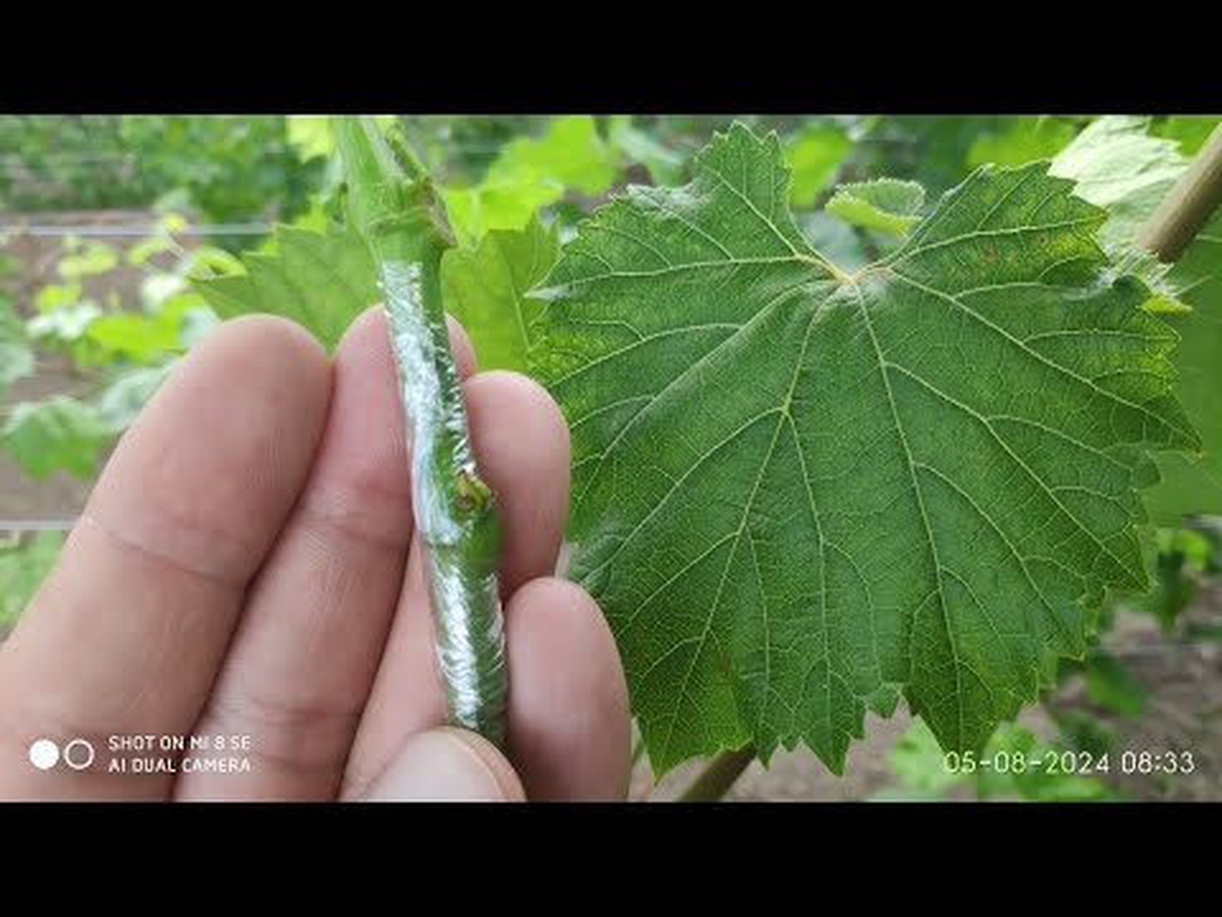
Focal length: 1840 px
Find the distance between the plastic wrap on stem at pixel (449, 508) and the grape leaf at pixel (849, 452).
about 5.5 cm
Width across the grape leaf at pixel (849, 452), please.
about 8.5 cm
Width of the plastic wrap on stem greater than 2 cm? Write 1 for yes and 0 for no.
0
Report the longest visible dimension of the plastic wrap on stem.
about 6.2 cm
